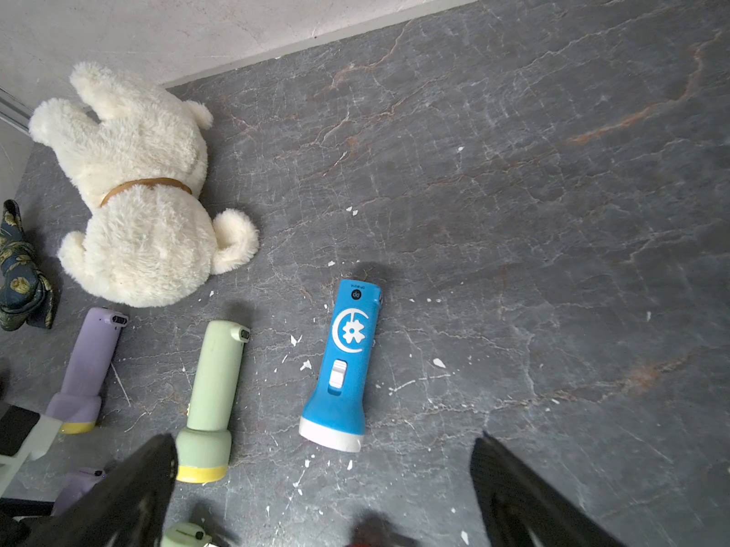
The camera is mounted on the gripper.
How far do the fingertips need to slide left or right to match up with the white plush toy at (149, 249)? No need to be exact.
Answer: Roughly 15 cm left for the white plush toy at (149, 249).
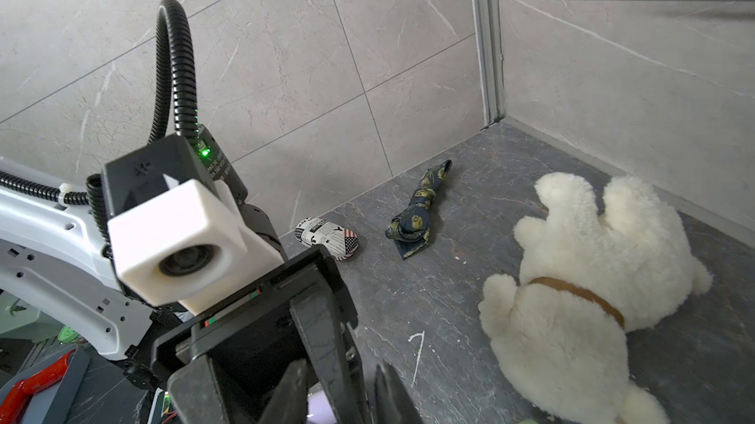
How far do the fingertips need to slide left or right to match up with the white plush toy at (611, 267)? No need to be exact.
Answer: Roughly 26 cm right for the white plush toy at (611, 267).
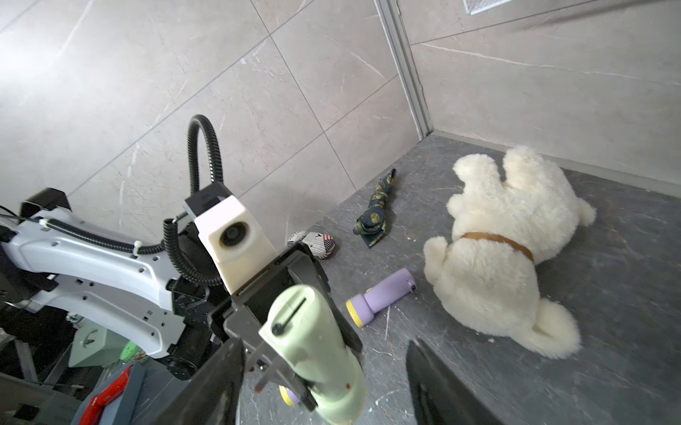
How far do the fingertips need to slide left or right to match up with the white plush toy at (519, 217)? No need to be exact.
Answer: Roughly 24 cm right for the white plush toy at (519, 217).
